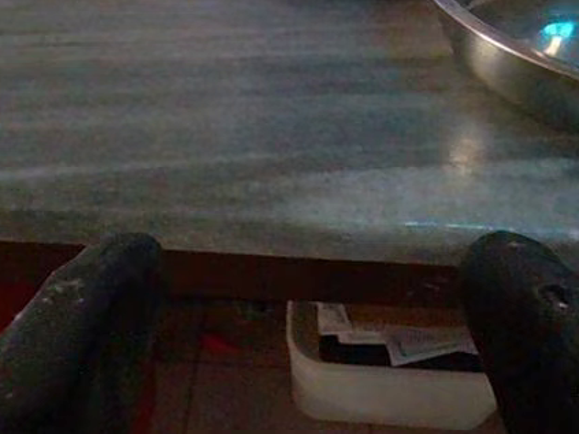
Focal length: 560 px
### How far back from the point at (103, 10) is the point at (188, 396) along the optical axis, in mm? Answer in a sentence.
The point at (188, 396) is more remote from the camera than the point at (103, 10) by 569 mm.

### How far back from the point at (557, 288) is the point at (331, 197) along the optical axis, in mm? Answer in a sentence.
The point at (331, 197) is more remote from the camera than the point at (557, 288) by 102 mm.

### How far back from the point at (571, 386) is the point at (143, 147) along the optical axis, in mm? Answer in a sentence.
The point at (143, 147) is more remote from the camera than the point at (571, 386) by 126 mm.

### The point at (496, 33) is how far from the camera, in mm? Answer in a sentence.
The range from the camera to the point at (496, 33) is 171 mm.

